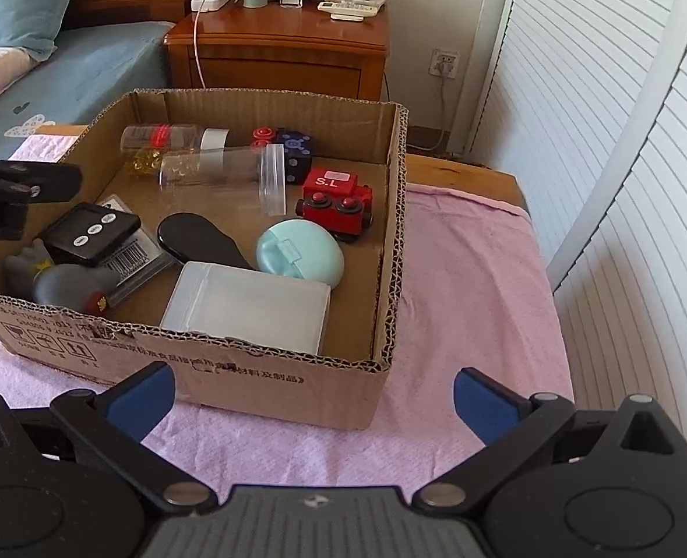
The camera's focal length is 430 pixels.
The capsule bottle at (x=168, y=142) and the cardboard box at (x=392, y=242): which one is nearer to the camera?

cardboard box

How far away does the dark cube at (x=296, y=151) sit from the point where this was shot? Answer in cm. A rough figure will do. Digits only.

33

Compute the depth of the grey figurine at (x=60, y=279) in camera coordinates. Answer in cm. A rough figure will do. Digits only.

22

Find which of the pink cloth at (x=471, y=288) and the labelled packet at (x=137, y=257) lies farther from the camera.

pink cloth

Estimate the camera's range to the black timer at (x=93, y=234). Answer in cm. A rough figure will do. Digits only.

25

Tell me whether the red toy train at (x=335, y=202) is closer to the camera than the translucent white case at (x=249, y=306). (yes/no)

no

